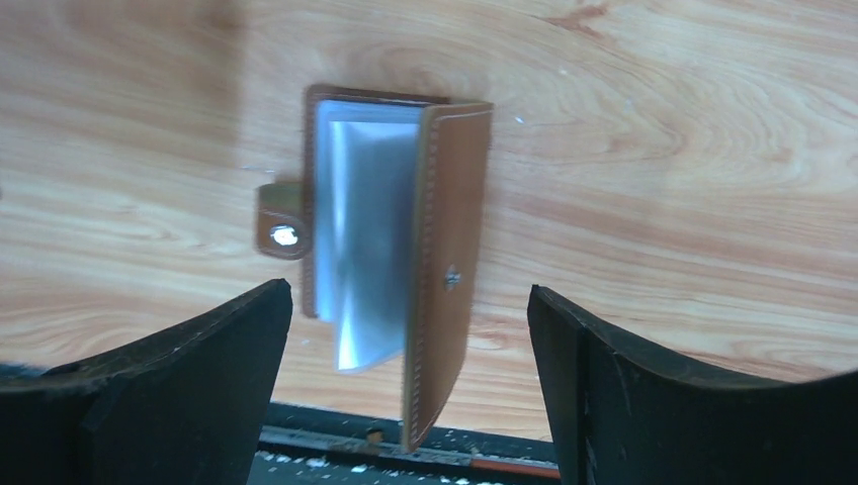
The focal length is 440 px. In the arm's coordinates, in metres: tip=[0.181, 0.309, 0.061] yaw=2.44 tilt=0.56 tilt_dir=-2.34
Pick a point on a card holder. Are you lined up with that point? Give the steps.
Card holder: at (376, 221)
Going straight down, the gripper lands at: (407, 292)
Error right in the image ≈ -0.011 m
Error up in the image ≈ 0.018 m
Image right, in the arm's axes = (cos(yaw), sin(yaw)) = (cos(2.44), sin(2.44)) = (-0.764, 0.645)
Image up, in the arm's axes = (-sin(yaw), cos(yaw)) = (-0.645, -0.764)
Move = error right * image right + error up * image up = -0.011 * (-0.764, 0.645) + 0.018 * (-0.645, -0.764) = (-0.003, -0.021) m
New position = tip + move = (0.181, 0.309) + (-0.003, -0.021) = (0.178, 0.288) m
Distance to move = sqrt((-0.003)^2 + (-0.021)^2) = 0.021 m
Lined up (within 0.02 m)? 0.021 >= 0.02, so no
